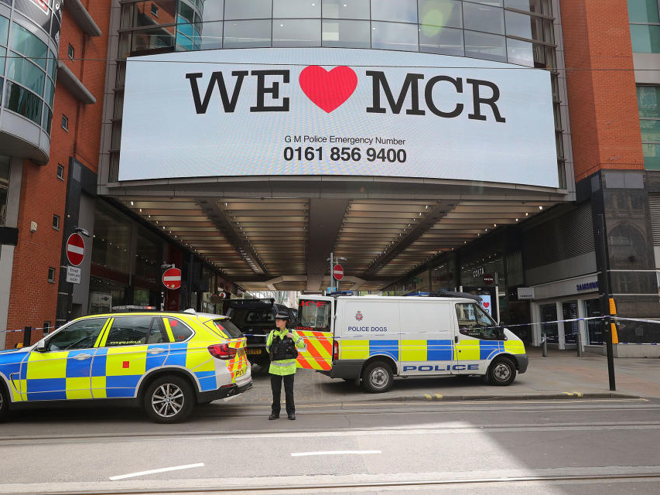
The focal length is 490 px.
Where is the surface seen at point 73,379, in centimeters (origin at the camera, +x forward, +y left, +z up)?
(751, 385, -198)

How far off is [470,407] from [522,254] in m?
21.3

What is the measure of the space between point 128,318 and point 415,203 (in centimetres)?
1622

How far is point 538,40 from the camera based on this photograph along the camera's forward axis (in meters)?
23.2

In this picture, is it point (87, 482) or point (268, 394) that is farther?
point (268, 394)

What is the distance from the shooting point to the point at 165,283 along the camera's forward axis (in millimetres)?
15939

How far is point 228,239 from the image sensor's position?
3106 cm

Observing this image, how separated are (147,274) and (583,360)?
2287cm

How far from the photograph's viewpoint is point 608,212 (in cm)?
1994

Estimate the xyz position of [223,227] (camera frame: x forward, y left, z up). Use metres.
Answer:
(27.40, 5.86, 1.13)

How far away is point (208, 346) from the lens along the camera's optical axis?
760 centimetres

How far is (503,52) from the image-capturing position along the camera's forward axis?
22297 mm

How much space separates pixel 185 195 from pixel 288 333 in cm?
1426

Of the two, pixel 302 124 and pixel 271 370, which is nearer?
pixel 271 370

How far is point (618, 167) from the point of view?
20.3 metres

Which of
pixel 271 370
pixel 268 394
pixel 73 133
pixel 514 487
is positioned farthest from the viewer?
pixel 73 133

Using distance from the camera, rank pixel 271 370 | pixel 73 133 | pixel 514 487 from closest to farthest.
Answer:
pixel 514 487
pixel 271 370
pixel 73 133

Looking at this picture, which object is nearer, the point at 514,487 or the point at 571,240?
the point at 514,487

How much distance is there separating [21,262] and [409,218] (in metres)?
17.2

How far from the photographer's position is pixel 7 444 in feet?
21.0

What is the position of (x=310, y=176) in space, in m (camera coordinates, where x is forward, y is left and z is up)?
(19.95, 0.78, 2.86)

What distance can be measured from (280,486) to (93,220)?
19.3 meters

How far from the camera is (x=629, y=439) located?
20.3 ft
